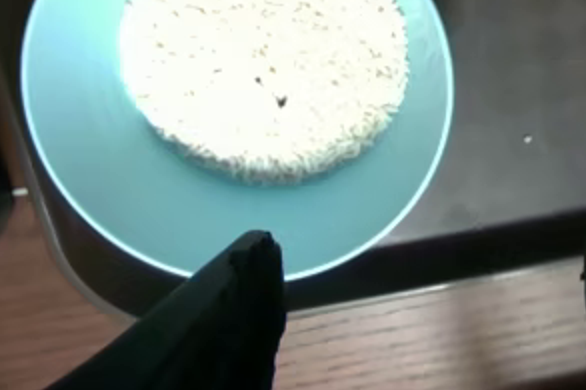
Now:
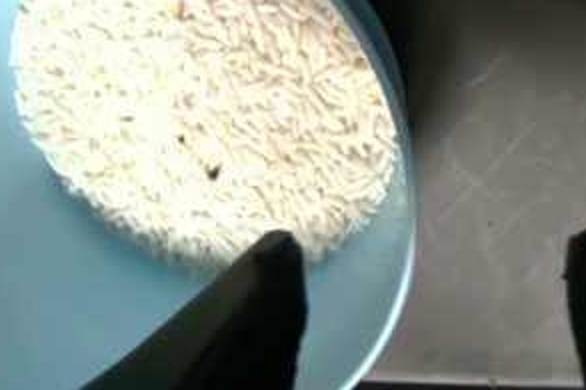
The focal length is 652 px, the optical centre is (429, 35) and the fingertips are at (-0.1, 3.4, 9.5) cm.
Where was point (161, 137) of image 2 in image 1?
[242, 80]
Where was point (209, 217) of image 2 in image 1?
[278, 136]
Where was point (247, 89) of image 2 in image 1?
[305, 37]
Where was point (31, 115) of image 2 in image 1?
[134, 81]
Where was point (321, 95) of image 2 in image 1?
[356, 35]
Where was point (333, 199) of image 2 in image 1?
[366, 107]
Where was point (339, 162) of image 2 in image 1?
[370, 80]
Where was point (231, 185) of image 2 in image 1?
[294, 109]
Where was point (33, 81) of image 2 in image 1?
[140, 54]
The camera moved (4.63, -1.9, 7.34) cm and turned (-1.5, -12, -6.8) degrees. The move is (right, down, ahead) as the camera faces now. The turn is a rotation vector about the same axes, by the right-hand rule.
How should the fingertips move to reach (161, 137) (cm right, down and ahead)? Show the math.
Match in image 1: (242, 80)
Lens distortion: small
Corrected for the turn = (242, 80) rotated by (1.5, 12, 6.8) degrees = (380, 48)
Shift in x = 380 - 161 = 219 px
Pixels from centre = 380 - 429 = -49 px
Depth = (focal length * move right - pixels from centre * move ahead) / shift = (652 * 4.63 - (-49) * 7.34) / 219 = (3018.76 - (-359.66)) / 219 = 3378.42 / 219 = 15.4 cm
Right of the camera = (x - centre x) * depth / focal length = (161 - 429) * 15.4 / 652 = -6.3 cm
Down from the camera = (y - centre y) * depth / focal length = (137 - 35) * 15.4 / 652 = 2.4 cm
Offset = (right, down, depth) - fingertips = (-6.3, 2.4, 15.4) - (-0.1, 3.4, 9.5) = (-6.2, -1.0, 5.9) cm
Would closing now pinch that exact spot? no
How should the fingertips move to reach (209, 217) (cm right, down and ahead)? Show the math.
Match in image 1: (278, 136)
Lens distortion: small
Corrected for the turn = (278, 136) rotated by (1.5, 12, 6.8) degrees = (408, 106)
Shift in x = 408 - 209 = 199 px
Pixels from centre = 408 - 429 = -21 px
Depth = (focal length * move right - pixels from centre * move ahead) / shift = (652 * 4.63 - (-21) * 7.34) / 199 = (3018.76 - (-154.14)) / 199 = 3172.9 / 199 = 15.9 cm
Right of the camera = (x - centre x) * depth / focal length = (209 - 429) * 15.9 / 652 = -5.4 cm
Down from the camera = (y - centre y) * depth / focal length = (217 - 35) * 15.9 / 652 = 4.4 cm
Offset = (right, down, depth) - fingertips = (-5.4, 4.4, 15.9) - (-0.1, 3.4, 9.5) = (-5.3, 1.0, 6.4) cm
Would closing now pinch that exact spot? no
